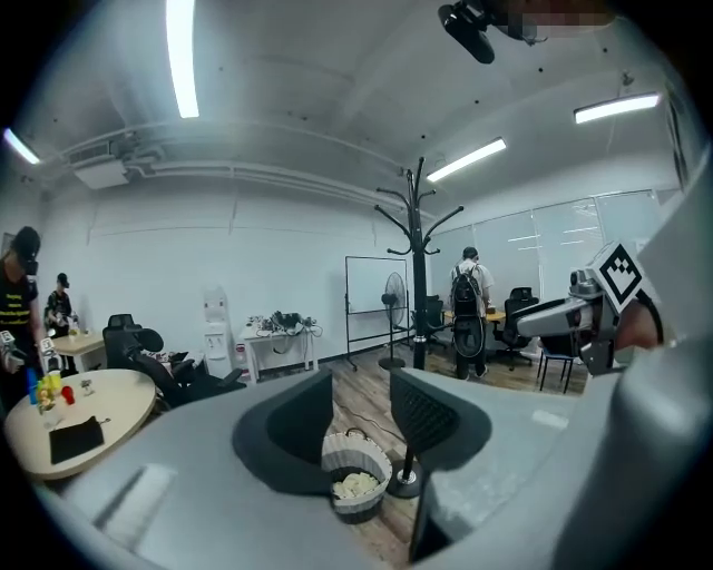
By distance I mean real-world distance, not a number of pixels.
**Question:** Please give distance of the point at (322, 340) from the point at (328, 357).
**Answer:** The real-world distance between the point at (322, 340) and the point at (328, 357) is approximately 0.32 m.

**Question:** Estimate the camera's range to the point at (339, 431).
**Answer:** The z-distance from the camera to the point at (339, 431) is 1.16 m.

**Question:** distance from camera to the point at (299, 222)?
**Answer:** The distance from the camera to the point at (299, 222) is 2.42 m.

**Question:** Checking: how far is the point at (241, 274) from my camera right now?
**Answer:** The point at (241, 274) has a depth from the camera of 1.99 m.

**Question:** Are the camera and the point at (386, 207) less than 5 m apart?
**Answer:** Yes

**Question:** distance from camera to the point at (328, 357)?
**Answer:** From where the picture was taken, the point at (328, 357) is about 2.61 m away.

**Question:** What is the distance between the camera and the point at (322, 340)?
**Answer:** The photo places the point at (322, 340) at a depth of 2.58 m.

